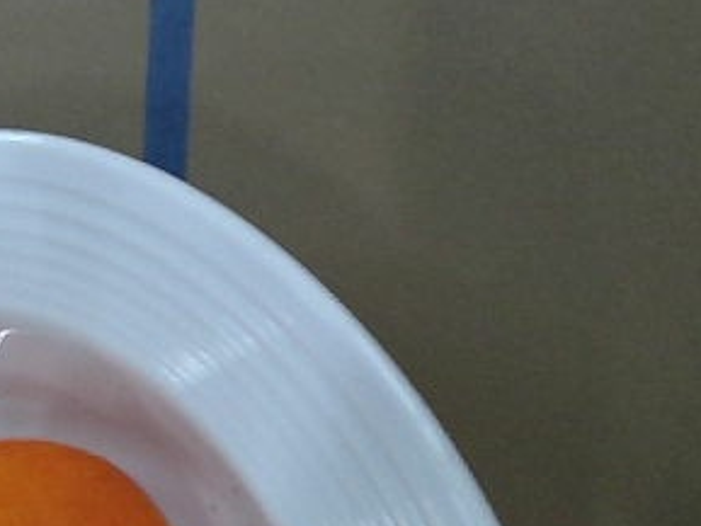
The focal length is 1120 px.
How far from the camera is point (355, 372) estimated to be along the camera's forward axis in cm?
14.3

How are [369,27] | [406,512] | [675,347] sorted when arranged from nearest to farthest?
1. [406,512]
2. [675,347]
3. [369,27]

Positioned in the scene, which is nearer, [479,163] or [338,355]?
[338,355]

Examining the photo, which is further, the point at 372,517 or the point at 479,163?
the point at 479,163

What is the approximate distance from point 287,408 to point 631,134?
0.06 metres

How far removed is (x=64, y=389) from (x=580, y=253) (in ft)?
0.29

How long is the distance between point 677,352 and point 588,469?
2.1 centimetres

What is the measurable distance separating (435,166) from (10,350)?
7.8 centimetres

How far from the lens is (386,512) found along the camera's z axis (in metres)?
0.14

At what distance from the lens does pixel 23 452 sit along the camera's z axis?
0.581 feet

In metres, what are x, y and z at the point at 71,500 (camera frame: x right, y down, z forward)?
(-0.043, 0.037, 0.168)

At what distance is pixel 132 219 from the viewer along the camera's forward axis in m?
0.16

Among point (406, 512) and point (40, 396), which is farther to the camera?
point (40, 396)

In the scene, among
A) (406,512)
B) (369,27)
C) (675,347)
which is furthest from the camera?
(369,27)

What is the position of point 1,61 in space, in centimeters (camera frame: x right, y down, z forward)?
(-7.1, -4.1, 22.4)

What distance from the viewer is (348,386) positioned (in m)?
0.14

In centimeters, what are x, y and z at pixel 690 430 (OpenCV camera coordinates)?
(4.6, 2.3, 15.9)

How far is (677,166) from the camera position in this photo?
0.16 metres

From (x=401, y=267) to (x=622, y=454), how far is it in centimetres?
4.3

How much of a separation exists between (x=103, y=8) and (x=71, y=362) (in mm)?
72

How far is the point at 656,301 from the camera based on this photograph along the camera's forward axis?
0.16m

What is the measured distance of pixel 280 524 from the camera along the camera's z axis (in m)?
0.15

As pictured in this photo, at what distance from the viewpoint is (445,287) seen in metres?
0.18
